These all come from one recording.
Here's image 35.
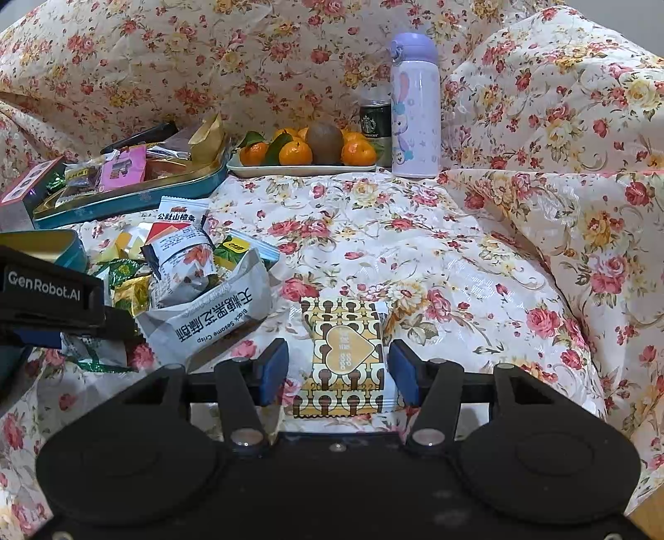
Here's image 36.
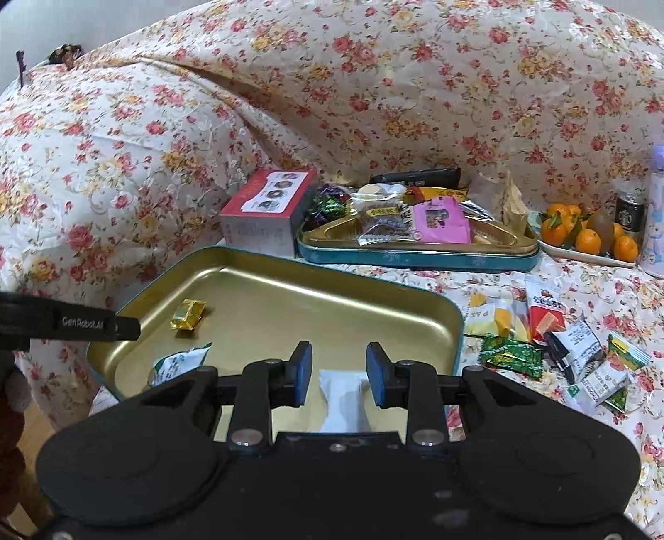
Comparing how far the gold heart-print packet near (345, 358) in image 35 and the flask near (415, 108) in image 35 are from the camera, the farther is the flask.
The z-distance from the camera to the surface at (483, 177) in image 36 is 0.439 meters.
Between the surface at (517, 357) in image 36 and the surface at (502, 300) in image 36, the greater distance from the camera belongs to the surface at (502, 300) in image 36.
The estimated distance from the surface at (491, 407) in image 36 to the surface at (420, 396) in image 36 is 0.019 meters.
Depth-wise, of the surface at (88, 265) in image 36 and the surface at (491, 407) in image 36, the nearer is the surface at (491, 407) in image 36.
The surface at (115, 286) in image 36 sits 0.281 meters from the camera.
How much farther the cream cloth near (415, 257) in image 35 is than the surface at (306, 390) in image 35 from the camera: 0.098 meters.
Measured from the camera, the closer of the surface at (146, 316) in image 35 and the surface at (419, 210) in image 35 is the surface at (146, 316) in image 35.
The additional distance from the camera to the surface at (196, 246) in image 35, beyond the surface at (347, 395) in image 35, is 0.063 meters.
